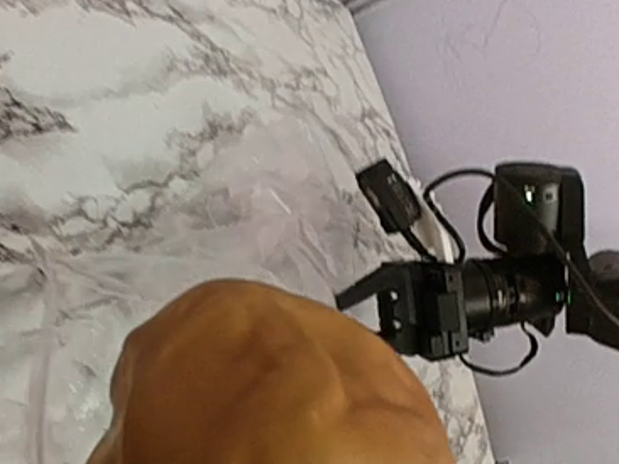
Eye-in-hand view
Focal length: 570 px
viewer distance to the spot at x=137, y=97 - 352 millimetres
distance from camera to the spot at x=542, y=287 - 414 millimetres
estimated depth of the spot at x=377, y=97 - 786 millimetres
the spot at x=596, y=370 z distance from camera - 688 millimetres
the spot at x=131, y=452 depth (from camera) - 70 millimetres
